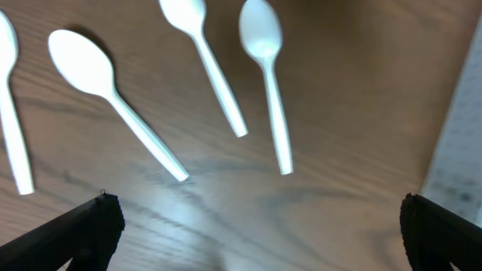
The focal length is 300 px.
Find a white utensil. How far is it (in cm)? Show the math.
Pixel: (82, 63)
Endpoints: (52, 33), (174, 155)
Size in pixels = sqrt((174 - 52)**2 + (155 - 33)**2) = 173 px
Physical size ~ 15.3 cm
Distance = focal length * physical size / size in pixels = 300 * 15.3 / 173 = 26.5 cm
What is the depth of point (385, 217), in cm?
29.4
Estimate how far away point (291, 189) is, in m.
0.286
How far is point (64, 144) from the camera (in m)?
0.268
